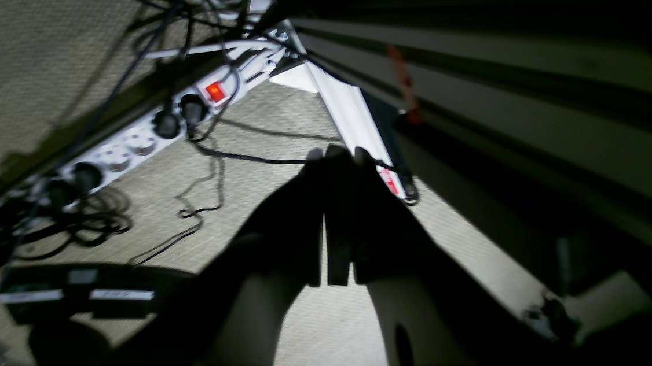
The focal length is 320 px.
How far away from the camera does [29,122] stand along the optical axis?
1.439 feet

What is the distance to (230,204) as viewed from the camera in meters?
0.581

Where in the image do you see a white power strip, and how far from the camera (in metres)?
(149, 136), 0.427 metres

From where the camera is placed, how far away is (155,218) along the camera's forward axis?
558 mm

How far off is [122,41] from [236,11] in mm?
160

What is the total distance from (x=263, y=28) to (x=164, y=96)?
158 mm

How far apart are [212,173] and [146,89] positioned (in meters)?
0.166

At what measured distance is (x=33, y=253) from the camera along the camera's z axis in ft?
1.752

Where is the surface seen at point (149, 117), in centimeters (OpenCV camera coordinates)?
(-23.0, -8.6, 41.4)

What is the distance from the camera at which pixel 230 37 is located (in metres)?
0.406

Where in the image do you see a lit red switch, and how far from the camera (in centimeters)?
(215, 92), 41.5 centimeters

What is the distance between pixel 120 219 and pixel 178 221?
9.0 centimetres

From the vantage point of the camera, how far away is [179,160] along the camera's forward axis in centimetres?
52.0

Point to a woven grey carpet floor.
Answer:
[306, 328]

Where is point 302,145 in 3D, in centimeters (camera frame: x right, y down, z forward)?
(-4.1, -6.6, 56.3)

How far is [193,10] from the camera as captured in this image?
0.394 meters

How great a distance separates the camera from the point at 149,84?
16.97 inches

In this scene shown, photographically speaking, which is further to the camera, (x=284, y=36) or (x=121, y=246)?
(x=121, y=246)
